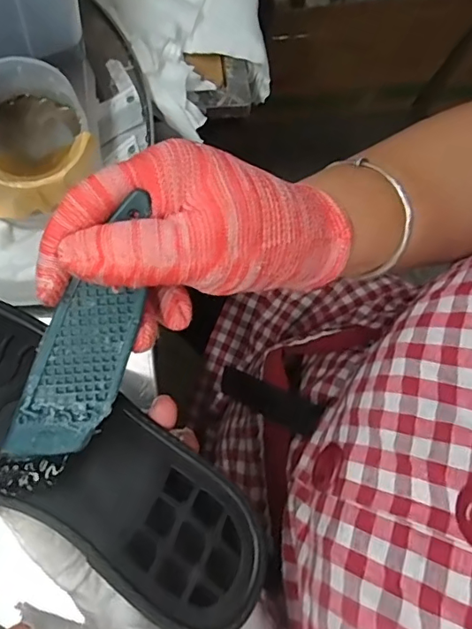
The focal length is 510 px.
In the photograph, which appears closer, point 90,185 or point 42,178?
point 90,185

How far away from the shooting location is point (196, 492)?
0.25 meters

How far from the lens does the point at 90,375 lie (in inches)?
8.46

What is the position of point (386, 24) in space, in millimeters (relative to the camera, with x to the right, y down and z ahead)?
(299, -568, 948)

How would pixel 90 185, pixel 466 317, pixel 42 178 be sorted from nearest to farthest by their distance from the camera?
pixel 90 185
pixel 466 317
pixel 42 178

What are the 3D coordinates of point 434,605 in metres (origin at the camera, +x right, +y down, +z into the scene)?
(0.069, 0.101, 0.223)

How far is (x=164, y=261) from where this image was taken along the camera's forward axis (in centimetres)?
18.5

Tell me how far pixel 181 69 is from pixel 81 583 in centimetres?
36.6

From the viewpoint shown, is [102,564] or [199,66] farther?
[199,66]

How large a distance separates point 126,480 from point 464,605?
0.435 feet

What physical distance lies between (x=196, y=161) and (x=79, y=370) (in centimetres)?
9.9

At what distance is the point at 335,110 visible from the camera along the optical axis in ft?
3.75

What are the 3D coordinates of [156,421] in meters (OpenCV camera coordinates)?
(-0.039, 0.048, 0.252)

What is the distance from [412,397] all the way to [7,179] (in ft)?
0.88

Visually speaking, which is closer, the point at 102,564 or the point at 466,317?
the point at 102,564

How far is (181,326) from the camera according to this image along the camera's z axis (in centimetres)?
22.9

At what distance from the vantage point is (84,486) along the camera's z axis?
0.761 ft

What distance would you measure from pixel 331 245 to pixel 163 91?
0.25 metres

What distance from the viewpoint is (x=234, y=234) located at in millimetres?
192

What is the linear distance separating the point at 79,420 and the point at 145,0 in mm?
392

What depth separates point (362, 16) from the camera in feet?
3.00

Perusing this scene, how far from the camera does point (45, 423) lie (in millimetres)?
216

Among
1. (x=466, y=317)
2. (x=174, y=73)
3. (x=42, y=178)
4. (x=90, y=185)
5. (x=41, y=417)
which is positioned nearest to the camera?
(x=90, y=185)
